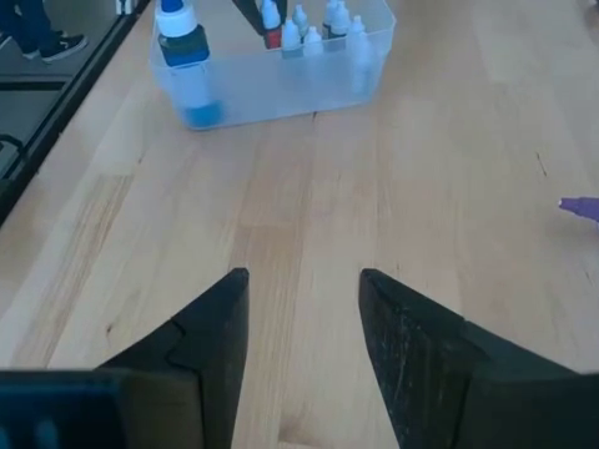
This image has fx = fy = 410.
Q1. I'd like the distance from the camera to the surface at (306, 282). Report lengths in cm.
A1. Roughly 25.1 centimetres from the viewpoint.

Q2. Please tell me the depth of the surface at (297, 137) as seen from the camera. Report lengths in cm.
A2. Somewhere near 32.8 centimetres.

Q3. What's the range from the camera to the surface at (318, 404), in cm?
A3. 20.9 centimetres or so.

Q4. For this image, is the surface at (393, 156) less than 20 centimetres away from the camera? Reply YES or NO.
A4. NO

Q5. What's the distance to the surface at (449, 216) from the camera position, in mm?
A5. 274 millimetres.

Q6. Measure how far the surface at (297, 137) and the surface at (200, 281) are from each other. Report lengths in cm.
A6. About 14.3 centimetres apart.

